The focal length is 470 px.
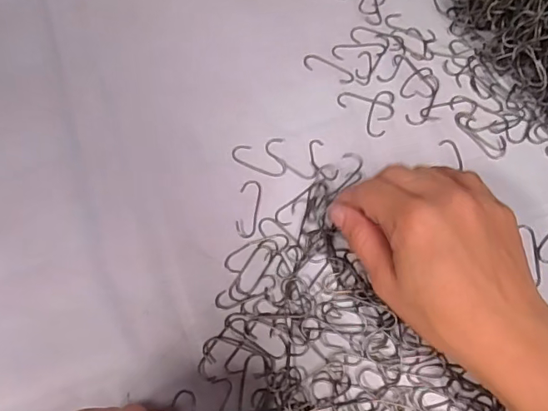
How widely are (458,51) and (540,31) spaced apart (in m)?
0.06

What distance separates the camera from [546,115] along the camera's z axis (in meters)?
0.35

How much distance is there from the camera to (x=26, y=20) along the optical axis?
39.0 cm

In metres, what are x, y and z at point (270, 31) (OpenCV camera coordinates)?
(-0.003, -0.144, 0.390)

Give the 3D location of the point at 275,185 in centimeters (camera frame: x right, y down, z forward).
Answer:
(0.1, -1.5, 33.9)

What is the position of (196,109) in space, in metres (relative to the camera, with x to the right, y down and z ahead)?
(-0.059, -0.074, 0.363)

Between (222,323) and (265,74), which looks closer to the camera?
(222,323)

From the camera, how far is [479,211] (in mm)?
230

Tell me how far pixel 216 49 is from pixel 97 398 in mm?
268

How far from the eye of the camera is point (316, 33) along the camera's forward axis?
38.7 cm

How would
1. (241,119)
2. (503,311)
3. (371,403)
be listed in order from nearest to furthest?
(503,311) < (371,403) < (241,119)

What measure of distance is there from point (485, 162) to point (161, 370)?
0.865 feet

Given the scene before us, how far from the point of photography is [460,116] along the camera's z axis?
0.35 metres

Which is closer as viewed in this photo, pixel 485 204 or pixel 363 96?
pixel 485 204

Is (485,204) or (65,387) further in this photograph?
(65,387)

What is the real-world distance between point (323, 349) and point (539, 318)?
12.6cm

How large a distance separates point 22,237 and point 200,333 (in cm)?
14.3

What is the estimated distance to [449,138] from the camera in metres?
0.35

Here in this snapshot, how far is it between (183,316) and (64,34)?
0.25 metres

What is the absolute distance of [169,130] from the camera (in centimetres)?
35.8

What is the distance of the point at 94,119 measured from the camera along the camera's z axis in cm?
35.9

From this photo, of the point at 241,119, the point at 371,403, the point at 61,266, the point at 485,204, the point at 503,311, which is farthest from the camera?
the point at 241,119

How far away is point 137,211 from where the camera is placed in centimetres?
33.4
